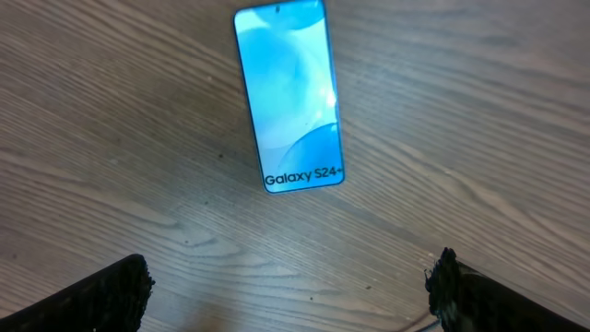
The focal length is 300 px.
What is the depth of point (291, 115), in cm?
25.6
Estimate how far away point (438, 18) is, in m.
0.24
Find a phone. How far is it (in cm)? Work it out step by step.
Location: (281, 29)
Edges: (249, 102), (335, 89)
Size in pixels = sqrt((335 - 249)**2 + (102 - 89)**2) = 87 px
Actual size ~ 7.3 cm
Distance = focal length * actual size / size in pixels = 300 * 7.3 / 87 = 25.2 cm
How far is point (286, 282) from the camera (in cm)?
31.2
